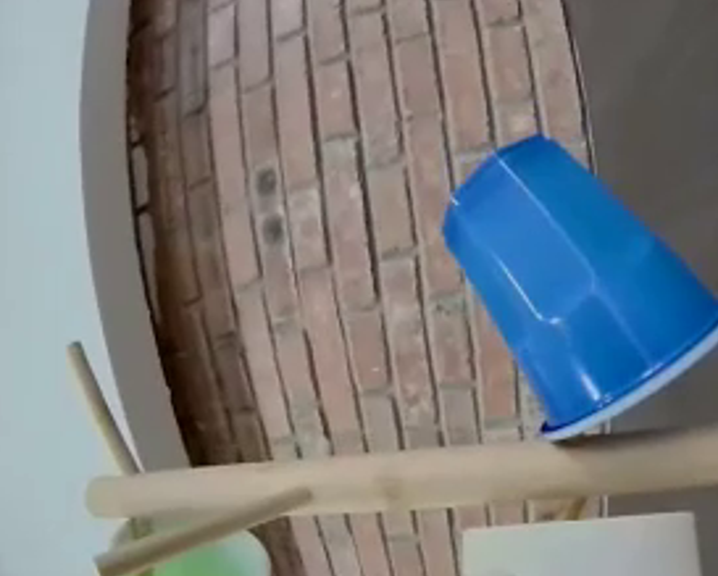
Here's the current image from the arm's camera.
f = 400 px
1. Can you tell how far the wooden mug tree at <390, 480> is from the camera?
about 12 cm
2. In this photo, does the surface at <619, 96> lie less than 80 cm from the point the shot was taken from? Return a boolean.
true
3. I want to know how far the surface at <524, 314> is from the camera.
about 11 cm
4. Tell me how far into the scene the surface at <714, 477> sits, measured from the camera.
about 9 cm
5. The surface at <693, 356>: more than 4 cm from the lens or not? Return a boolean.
true
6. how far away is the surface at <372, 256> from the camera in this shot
about 58 cm
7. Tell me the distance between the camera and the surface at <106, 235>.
about 62 cm
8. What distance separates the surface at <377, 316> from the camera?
about 58 cm
